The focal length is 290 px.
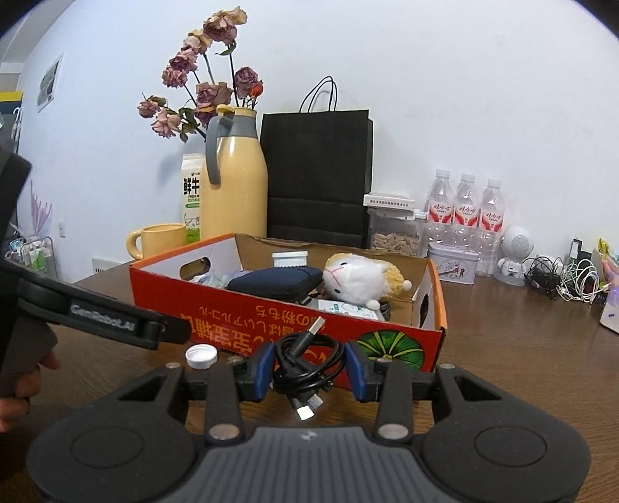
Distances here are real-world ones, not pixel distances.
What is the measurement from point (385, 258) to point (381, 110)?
16.57 inches

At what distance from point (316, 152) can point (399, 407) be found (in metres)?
0.587

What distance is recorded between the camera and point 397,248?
21.69 inches

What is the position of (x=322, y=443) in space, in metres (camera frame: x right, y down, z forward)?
(0.003, 0.034, 0.053)

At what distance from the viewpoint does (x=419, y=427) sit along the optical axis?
0.184 m

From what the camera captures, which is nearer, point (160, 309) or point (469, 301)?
point (160, 309)

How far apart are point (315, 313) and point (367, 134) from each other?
0.445m

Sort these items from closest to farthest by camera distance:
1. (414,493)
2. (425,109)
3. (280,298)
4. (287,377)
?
(414,493) → (287,377) → (280,298) → (425,109)

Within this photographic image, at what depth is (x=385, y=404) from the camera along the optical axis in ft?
0.224

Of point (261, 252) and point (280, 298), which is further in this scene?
point (261, 252)

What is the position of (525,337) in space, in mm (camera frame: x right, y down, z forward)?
(301, 82, 312)

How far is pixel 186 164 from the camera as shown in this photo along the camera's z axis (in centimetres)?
60.2

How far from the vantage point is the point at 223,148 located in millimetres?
479

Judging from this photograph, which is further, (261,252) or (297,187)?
(297,187)

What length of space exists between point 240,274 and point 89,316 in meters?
0.303

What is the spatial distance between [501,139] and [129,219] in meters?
1.243

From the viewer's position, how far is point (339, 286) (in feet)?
0.922

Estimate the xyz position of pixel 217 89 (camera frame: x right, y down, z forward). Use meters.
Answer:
(-0.198, -0.405, 0.494)

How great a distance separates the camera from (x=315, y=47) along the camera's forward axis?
57.5 cm

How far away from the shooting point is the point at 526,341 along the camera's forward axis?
303 millimetres

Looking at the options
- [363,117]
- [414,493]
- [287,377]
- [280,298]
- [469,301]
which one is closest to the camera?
[414,493]

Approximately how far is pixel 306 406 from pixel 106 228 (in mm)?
1279

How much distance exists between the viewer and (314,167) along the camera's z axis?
580 mm
